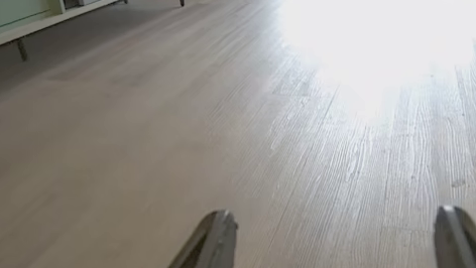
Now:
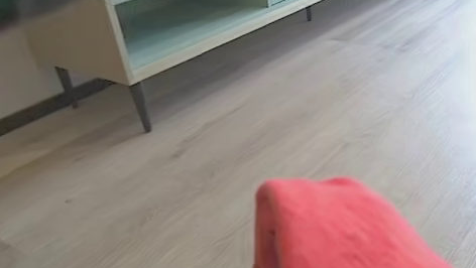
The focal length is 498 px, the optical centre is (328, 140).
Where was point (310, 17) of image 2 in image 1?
[25, 56]
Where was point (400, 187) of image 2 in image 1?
[113, 240]
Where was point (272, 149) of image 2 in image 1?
out of view
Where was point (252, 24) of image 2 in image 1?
out of view
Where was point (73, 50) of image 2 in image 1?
out of view
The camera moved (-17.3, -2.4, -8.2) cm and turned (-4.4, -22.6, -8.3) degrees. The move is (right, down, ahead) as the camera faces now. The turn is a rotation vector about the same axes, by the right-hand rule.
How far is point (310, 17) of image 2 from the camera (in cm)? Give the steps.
Same point in image 1: (25, 56)
Lens distortion: small
Corrected for the turn = (25, 56) rotated by (4.4, 22.6, 8.3) degrees = (264, 5)
Parallax in x = 264 − 310 = -46 px
Pixels from centre = 264 − 328 = -64 px
Depth = (focal length × move right − pixels from centre × move ahead) / parallax = (498 × (-17.3) − (-64) × (-8.2)) / (-46) = (-8615.4 − 524.8) / (-46) = -9140.2 / (-46) = 198.7 cm
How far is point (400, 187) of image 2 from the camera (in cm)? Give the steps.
Same point in image 1: (113, 240)
Lens distortion: small
Corrected for the turn = (113, 240) rotated by (4.4, 22.6, 8.3) degrees = (314, 178)
Parallax in x = 314 − 400 = -86 px
Pixels from centre = 314 − 328 = -14 px
Depth = (focal length × move right − pixels from centre × move ahead) / parallax = (498 × (-17.3) − (-14) × (-8.2)) / (-86) = (-8615.4 − 114.8) / (-86) = -8730.2 / (-86) = 101.5 cm
